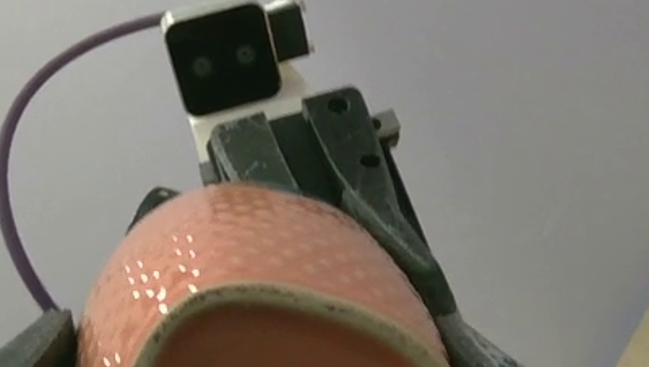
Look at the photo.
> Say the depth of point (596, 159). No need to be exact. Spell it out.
seventy-nine centimetres
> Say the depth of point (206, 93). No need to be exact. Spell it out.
twenty-nine centimetres
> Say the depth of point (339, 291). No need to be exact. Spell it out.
ten centimetres
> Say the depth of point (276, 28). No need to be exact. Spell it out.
twenty-nine centimetres
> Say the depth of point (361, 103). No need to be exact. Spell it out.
twenty-six centimetres
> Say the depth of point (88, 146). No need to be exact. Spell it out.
seventy-four centimetres
